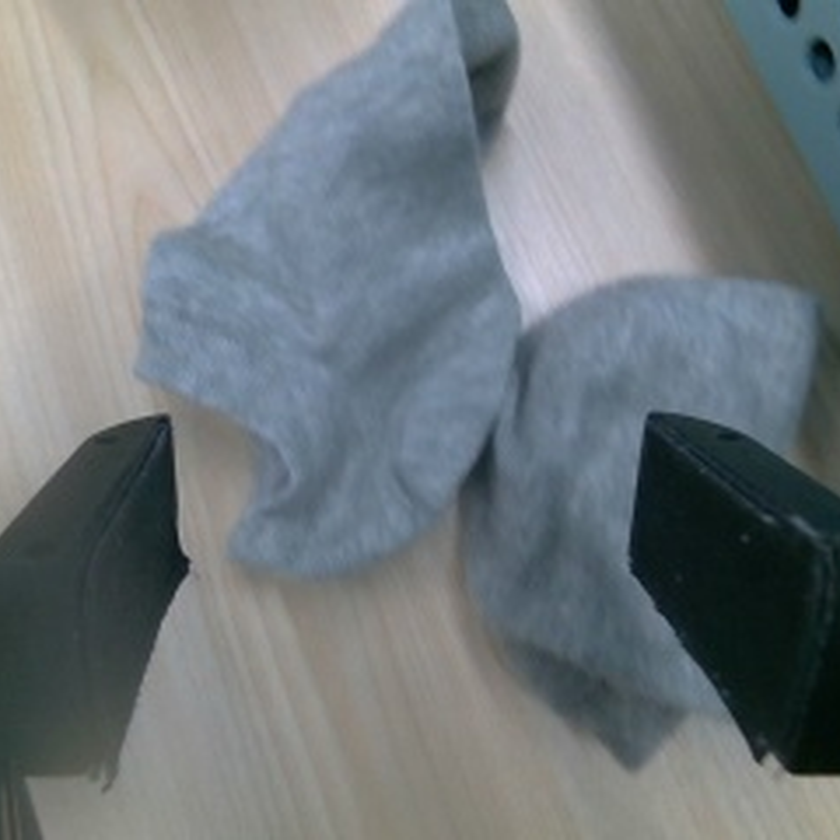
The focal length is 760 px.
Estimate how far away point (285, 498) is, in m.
0.15
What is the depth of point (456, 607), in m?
0.16
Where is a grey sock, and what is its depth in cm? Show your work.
Pixel: (330, 309)
Edge pixels: (325, 79), (331, 573)
Apparent size = sqrt((331 - 325)^2 + (573 - 79)^2) = 494 px
Physical size: about 9.7 cm
Distance = focal length * physical size / apparent size = 760 * 9.7 / 494 = 14.9 cm
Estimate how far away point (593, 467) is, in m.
0.14
